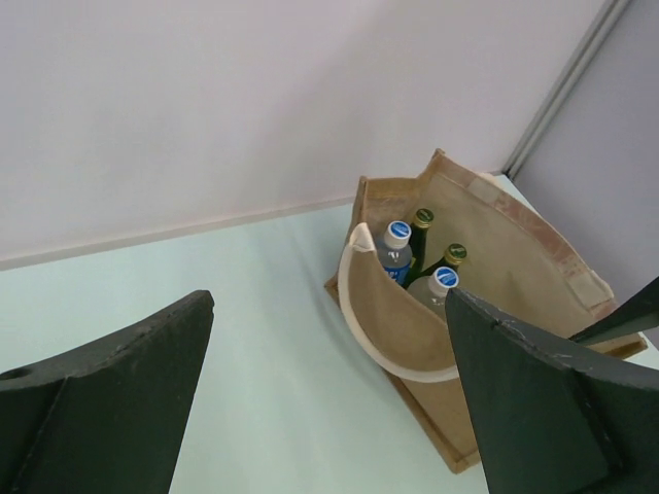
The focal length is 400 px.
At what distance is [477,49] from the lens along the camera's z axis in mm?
670

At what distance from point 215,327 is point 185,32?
0.403 meters

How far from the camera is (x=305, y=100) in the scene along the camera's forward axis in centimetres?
61.7

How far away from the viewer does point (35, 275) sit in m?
0.622

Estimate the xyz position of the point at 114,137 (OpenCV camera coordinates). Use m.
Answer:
(-0.299, -0.155, 0.547)

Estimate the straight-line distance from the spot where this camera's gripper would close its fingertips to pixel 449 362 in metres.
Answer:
0.321

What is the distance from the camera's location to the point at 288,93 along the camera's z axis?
59.6 cm

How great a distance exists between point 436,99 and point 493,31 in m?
0.135

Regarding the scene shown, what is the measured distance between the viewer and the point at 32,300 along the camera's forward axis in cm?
59.8

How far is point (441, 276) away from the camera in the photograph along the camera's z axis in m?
0.471

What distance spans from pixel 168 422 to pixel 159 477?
0.043 ft

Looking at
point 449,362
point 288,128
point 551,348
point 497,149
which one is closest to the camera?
point 551,348

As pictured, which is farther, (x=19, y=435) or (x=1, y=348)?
(x=1, y=348)

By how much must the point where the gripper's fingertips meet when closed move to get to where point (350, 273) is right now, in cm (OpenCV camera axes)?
(2.3, 1.0, 33.8)

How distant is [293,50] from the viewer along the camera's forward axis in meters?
0.549

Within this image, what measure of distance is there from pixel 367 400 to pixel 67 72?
56.8 centimetres

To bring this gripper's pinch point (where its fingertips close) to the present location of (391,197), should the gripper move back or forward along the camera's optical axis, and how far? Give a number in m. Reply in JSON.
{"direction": "forward", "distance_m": 0.365}

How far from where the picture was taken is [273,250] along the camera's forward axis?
0.718 m

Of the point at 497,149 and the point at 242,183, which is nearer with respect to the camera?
the point at 242,183

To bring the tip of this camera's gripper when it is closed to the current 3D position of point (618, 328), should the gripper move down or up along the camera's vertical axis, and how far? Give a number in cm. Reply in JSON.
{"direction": "down", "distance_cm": 3.7}

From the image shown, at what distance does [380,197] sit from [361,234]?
8.7 cm

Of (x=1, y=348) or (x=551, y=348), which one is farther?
(x=1, y=348)

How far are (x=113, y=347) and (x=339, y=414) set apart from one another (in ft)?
1.697

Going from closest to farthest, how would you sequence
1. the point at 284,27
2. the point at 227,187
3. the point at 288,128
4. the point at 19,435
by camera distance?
the point at 19,435, the point at 284,27, the point at 288,128, the point at 227,187

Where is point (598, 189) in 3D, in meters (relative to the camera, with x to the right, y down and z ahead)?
(0.536, -0.122, 0.804)

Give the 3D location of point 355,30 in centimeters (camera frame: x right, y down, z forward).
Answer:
(3.2, -30.9, 56.1)

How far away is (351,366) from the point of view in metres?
0.607
